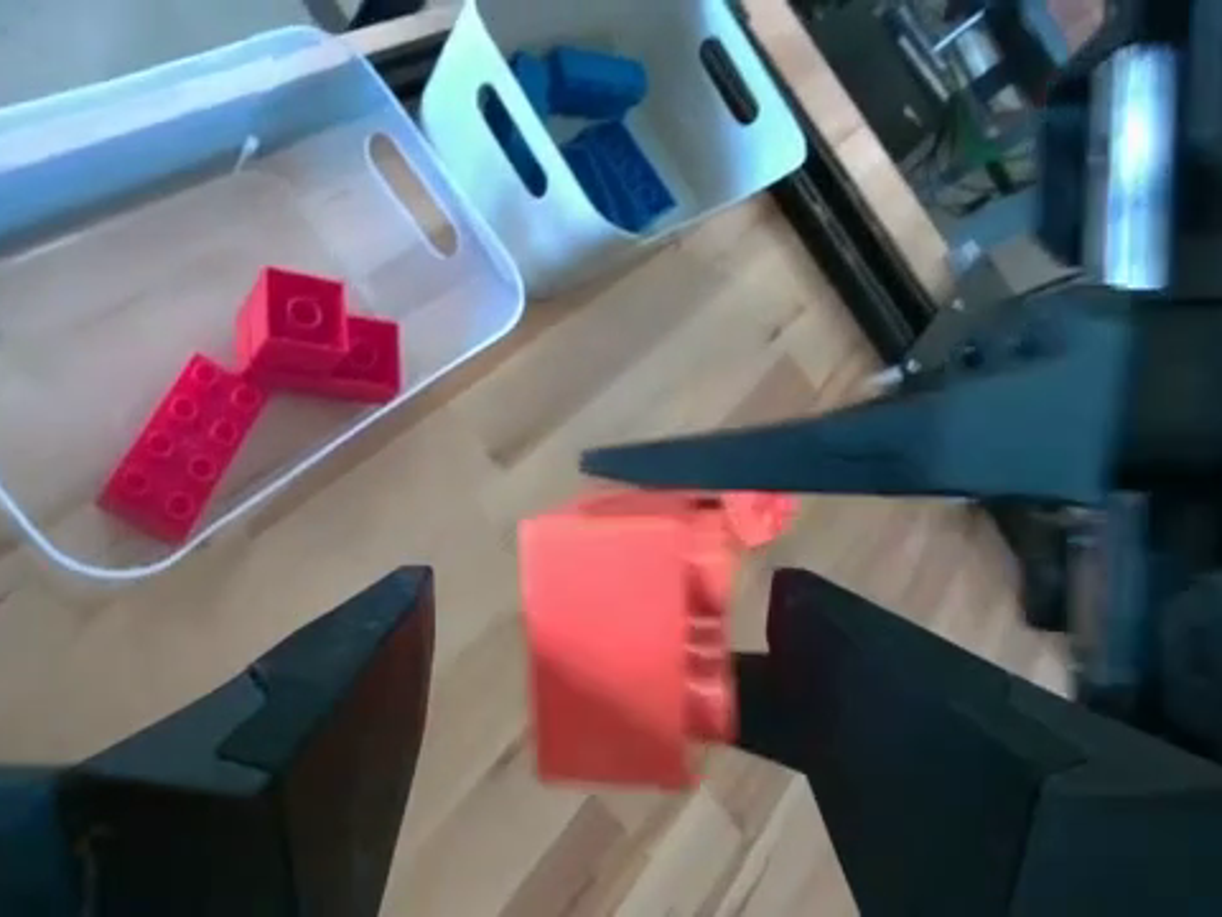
Should the red block @ 171,467 go left or right if it is to be horizontally centred in this photo?
right
The red block @ 171,467 stays put; if you carried the blue block @ 596,80 there, would you move it right or left across the image?
left
Would a robot that picked up the white bin @ 721,156 and carried it to the red block @ 171,467 need to move it farther from the camera or closer to the camera?
closer
Relative to where the blue block @ 596,80 is, is the red block @ 171,467 farther from the lens or closer to it?
closer
